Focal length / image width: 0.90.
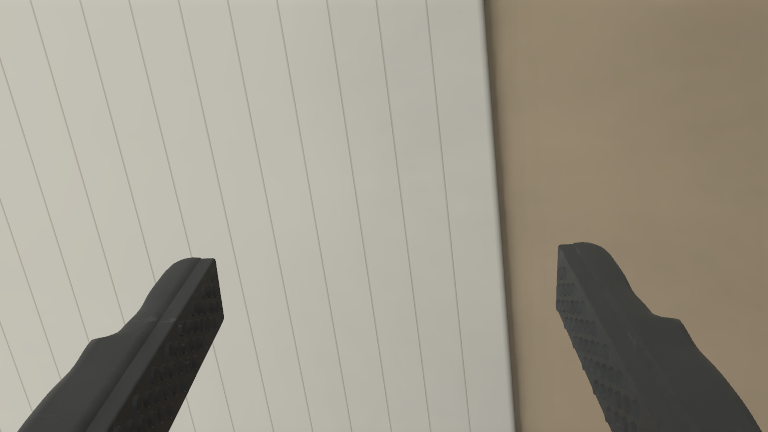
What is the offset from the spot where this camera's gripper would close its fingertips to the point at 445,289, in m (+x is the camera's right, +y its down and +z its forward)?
(0.022, 0.012, 0.093)

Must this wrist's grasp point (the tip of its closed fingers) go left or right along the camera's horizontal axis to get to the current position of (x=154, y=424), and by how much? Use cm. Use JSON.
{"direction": "left", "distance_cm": 4.1}

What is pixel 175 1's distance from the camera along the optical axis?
0.742ft

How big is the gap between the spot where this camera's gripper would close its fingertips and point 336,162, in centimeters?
8.6

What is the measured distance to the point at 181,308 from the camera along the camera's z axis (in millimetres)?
142

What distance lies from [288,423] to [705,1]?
0.220 metres

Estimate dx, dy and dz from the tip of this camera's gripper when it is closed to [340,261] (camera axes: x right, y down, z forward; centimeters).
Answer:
(-1.7, 0.1, 9.0)

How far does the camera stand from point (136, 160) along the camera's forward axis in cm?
24.5

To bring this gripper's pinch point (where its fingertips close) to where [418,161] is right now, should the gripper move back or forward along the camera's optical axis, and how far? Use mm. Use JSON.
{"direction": "forward", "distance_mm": 76}

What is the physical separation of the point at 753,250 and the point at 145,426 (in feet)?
0.757

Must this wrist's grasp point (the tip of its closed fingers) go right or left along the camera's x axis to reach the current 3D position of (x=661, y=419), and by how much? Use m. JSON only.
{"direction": "right", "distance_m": 0.039}

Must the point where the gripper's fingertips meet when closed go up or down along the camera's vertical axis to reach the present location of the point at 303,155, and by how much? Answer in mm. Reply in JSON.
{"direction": "up", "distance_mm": 37}

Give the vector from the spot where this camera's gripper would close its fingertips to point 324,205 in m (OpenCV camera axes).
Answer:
(-0.022, -0.020, 0.082)

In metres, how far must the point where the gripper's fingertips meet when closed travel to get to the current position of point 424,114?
0.088

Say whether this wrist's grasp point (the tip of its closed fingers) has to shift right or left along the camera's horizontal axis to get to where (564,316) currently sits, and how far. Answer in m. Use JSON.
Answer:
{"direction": "right", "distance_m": 0.041}

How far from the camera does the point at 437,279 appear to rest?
260mm

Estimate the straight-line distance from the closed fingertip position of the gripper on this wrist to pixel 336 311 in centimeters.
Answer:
10.1

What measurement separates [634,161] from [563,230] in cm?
3.5

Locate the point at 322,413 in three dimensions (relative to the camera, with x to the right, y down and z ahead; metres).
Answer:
(-0.025, 0.080, 0.281)

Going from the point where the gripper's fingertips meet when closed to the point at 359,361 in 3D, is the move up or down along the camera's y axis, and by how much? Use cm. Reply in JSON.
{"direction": "down", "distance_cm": 4.1}
